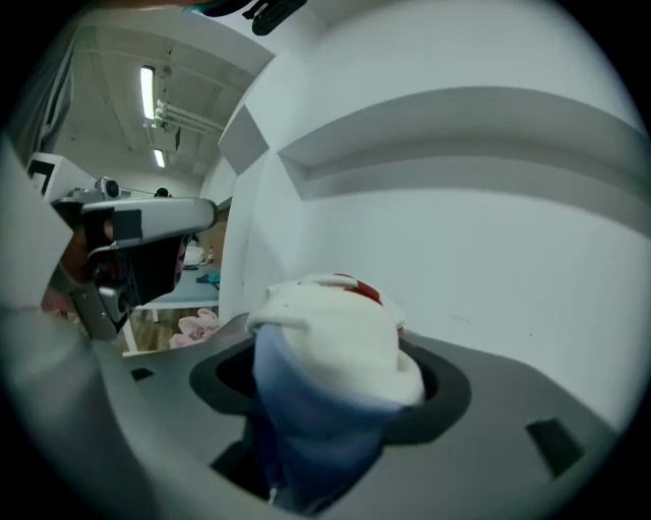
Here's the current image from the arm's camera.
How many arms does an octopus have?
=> Eight arms
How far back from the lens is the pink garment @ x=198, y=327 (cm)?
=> 35.8
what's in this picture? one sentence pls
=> A fisheye camera view of white and blue fabric bunched up in a black-rimmed opening on a grey surface, with white walls around it and part of a room visible on the left.
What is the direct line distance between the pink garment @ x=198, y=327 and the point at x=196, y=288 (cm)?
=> 69.5
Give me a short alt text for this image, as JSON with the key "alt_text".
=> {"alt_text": "Fisheye view of bunched fabric sitting in a dark-rimmed opening on a grey surface"}
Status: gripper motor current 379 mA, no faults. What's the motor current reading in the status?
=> The gripper motor current is 379 mA.
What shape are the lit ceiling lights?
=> They're long, thin rectangular strips.
